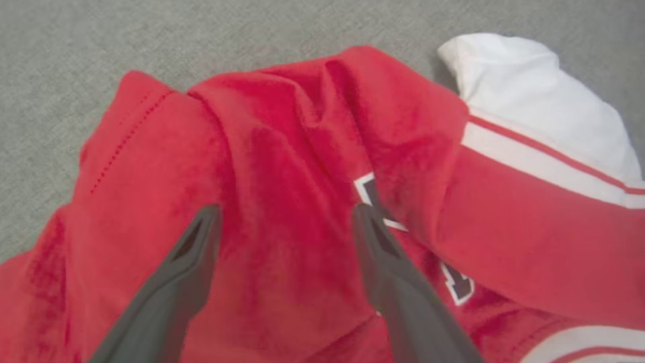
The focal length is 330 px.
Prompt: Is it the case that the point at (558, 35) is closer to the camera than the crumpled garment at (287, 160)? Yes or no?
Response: no

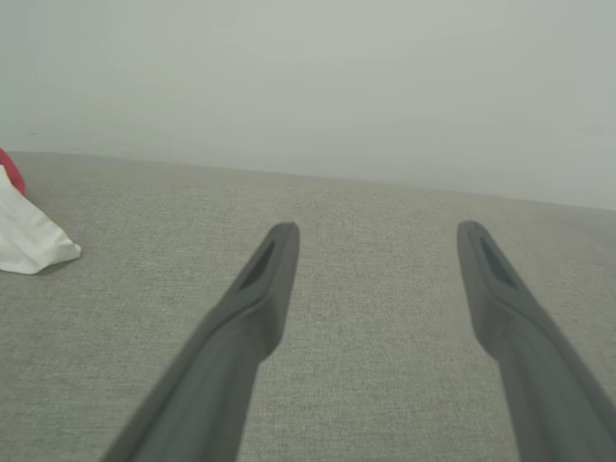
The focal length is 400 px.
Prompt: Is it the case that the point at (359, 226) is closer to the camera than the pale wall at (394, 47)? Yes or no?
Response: yes

